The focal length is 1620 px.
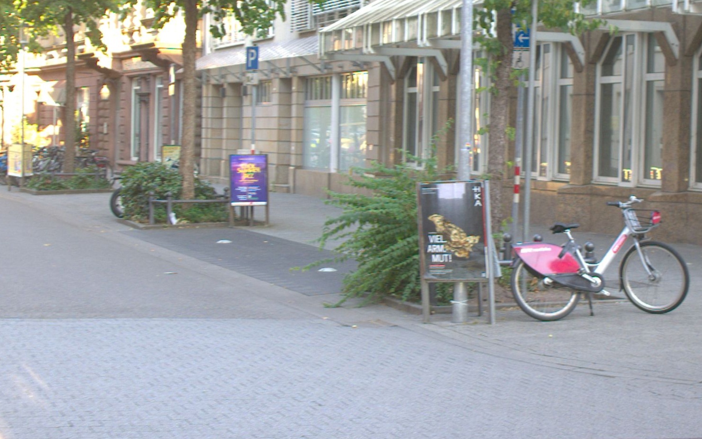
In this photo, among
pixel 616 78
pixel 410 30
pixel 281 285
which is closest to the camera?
pixel 281 285

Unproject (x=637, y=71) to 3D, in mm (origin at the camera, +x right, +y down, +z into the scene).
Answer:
(4234, -2168, 23982)

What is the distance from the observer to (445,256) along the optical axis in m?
14.4

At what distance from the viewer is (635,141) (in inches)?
947

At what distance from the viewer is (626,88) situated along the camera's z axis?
2518 centimetres

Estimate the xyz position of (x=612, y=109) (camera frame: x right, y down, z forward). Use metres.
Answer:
(4.05, -1.68, 25.12)

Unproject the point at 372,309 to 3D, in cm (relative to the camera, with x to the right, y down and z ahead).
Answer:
(21, 87, 1575)

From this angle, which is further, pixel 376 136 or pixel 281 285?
pixel 376 136

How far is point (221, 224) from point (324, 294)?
11.5 m

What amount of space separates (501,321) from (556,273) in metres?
0.65

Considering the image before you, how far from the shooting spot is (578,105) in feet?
87.1

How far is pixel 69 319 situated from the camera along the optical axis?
14.0 meters

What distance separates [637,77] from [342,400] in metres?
15.4

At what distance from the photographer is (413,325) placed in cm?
1450

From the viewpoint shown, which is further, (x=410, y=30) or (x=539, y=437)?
(x=410, y=30)

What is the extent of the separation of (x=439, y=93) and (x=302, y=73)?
9074 millimetres

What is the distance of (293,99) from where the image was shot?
4190 cm

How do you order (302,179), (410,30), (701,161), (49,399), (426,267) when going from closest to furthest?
1. (49,399)
2. (426,267)
3. (701,161)
4. (410,30)
5. (302,179)

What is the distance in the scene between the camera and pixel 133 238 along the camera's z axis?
84.8ft

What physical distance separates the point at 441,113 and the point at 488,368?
2063cm

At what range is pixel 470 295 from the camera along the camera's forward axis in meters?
15.9

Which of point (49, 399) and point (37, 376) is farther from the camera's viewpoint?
point (37, 376)

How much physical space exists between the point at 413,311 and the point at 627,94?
421 inches
